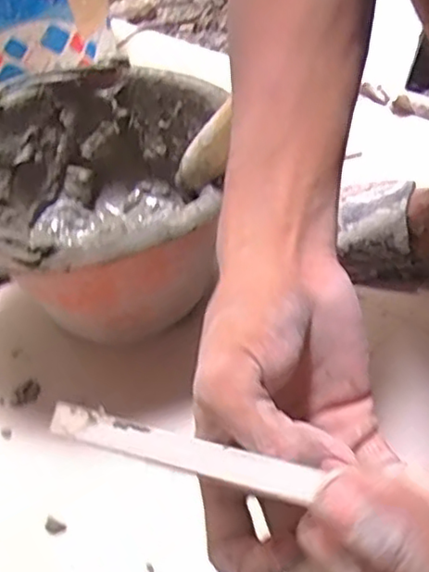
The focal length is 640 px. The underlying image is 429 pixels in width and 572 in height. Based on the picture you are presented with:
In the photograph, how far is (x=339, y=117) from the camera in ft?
1.08

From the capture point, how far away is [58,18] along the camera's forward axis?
2.805 feet

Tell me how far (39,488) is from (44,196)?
25.2 centimetres

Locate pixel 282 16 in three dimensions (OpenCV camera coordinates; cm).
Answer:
(3.5, -14.1, 32.0)

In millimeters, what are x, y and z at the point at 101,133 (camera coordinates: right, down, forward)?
(-107, -144, 594)

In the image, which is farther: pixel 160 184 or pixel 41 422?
pixel 160 184

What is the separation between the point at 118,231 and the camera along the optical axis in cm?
42.9

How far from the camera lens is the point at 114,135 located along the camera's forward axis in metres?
0.60

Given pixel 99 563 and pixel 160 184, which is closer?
pixel 99 563

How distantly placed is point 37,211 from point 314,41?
0.34 m

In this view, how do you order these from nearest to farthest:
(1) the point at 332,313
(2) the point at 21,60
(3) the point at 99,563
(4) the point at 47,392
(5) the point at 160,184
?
(1) the point at 332,313
(3) the point at 99,563
(4) the point at 47,392
(5) the point at 160,184
(2) the point at 21,60

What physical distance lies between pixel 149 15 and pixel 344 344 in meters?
1.08

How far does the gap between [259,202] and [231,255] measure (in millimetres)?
33

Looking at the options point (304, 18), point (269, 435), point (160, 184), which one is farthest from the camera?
point (160, 184)

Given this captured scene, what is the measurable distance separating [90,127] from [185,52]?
557 millimetres

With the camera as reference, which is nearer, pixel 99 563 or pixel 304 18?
pixel 304 18

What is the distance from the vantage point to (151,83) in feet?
1.85

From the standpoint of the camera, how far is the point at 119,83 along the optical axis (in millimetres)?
572

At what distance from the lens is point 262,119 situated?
31.3cm

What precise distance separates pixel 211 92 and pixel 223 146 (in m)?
0.13

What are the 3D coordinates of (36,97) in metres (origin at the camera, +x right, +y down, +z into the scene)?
(-0.159, -0.169, 0.562)

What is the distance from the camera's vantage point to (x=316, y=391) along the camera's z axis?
11.45 inches

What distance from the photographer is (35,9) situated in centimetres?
82.6
